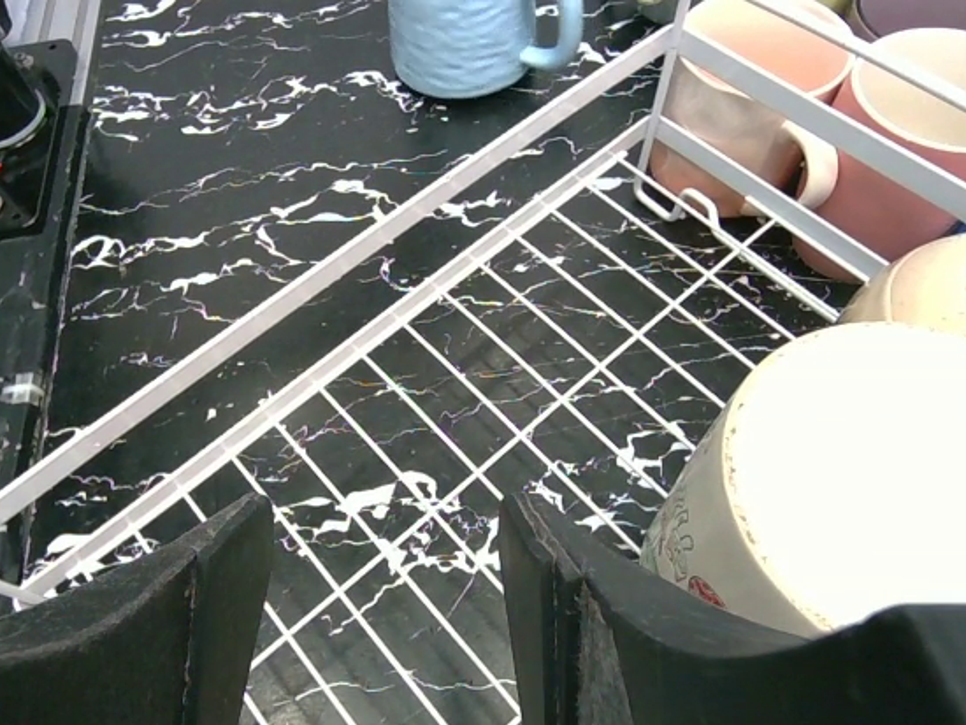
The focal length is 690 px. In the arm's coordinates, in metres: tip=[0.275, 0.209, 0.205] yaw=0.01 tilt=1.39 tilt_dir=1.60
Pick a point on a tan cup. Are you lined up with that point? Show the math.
Tan cup: pixel (822, 508)
Where the gripper would land, going straight down: (433, 663)
Gap right in the picture ≈ 0.106 m
Gap up in the picture ≈ 0.006 m
Picture right, in the arm's axes = (cos(yaw), sin(yaw)) = (cos(0.01), sin(0.01)) = (1.000, 0.010)
Picture up, in the arm's axes = (-sin(yaw), cos(yaw)) = (-0.010, 1.000)
Move = gap right × picture right + gap up × picture up = 0.106 × (1.000, 0.010) + 0.006 × (-0.010, 1.000) = (0.106, 0.007) m
Target = tip + move = (0.275, 0.209) + (0.106, 0.007) = (0.381, 0.216) m
Distance to move = √(0.106² + 0.007²) = 0.106 m
Lined up (within 0.02 m)? 0.106 ≥ 0.02, so no
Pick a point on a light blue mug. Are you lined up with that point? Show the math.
Light blue mug: pixel (455, 48)
Where the gripper would land, going straight down: (433, 663)
Gap right in the picture ≈ 0.024 m
Gap up in the picture ≈ 0.369 m
Picture right, in the arm's axes = (cos(yaw), sin(yaw)) = (cos(0.01), sin(0.01)) = (1.000, 0.010)
Picture up, in the arm's axes = (-sin(yaw), cos(yaw)) = (-0.010, 1.000)
Move = gap right × picture right + gap up × picture up = 0.024 × (1.000, 0.010) + 0.369 × (-0.010, 1.000) = (0.020, 0.369) m
Target = tip + move = (0.275, 0.209) + (0.020, 0.369) = (0.295, 0.578) m
Distance to move = √(0.020² + 0.369²) = 0.370 m
Lined up (within 0.02 m)? 0.370 ≥ 0.02, so no
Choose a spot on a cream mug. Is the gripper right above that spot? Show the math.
Cream mug: pixel (706, 106)
Where the gripper would land, going straight down: (433, 663)
Gap right in the picture ≈ 0.149 m
Gap up in the picture ≈ 0.253 m
Picture right, in the arm's axes = (cos(yaw), sin(yaw)) = (cos(0.01), sin(0.01)) = (1.000, 0.010)
Picture up, in the arm's axes = (-sin(yaw), cos(yaw)) = (-0.010, 1.000)
Move = gap right × picture right + gap up × picture up = 0.149 × (1.000, 0.010) + 0.253 × (-0.010, 1.000) = (0.146, 0.254) m
Target = tip + move = (0.275, 0.209) + (0.146, 0.254) = (0.421, 0.463) m
Distance to move = √(0.146² + 0.254²) = 0.293 m
Lined up (within 0.02 m)? 0.293 ≥ 0.02, so no
